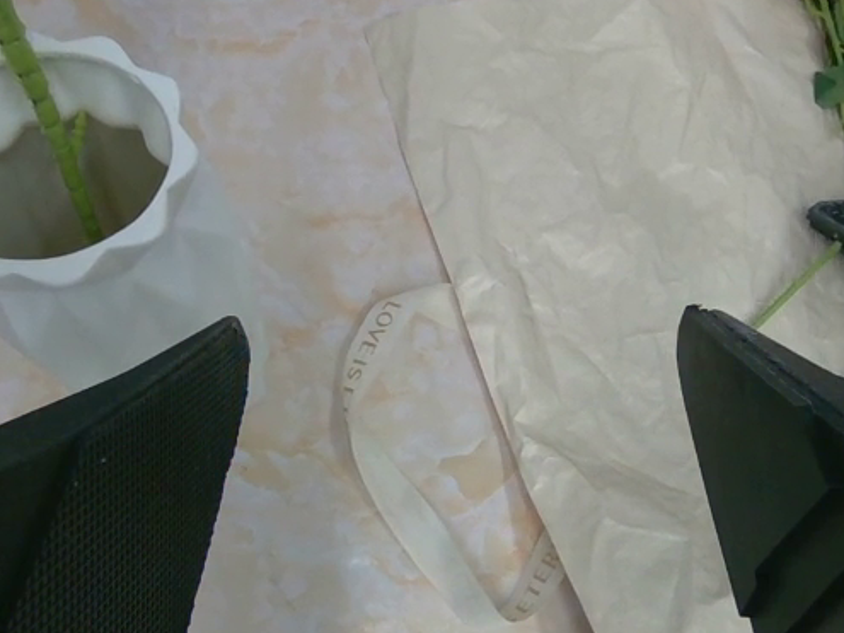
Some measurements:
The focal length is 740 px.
- Suppose the arm on whichever side of the frame is closer handles the vase located at (91,306). Is that the right-side arm?
= no
- The vase located at (91,306) would fall on which page of a book spread, left or right, if the image is printed as-is?
= left
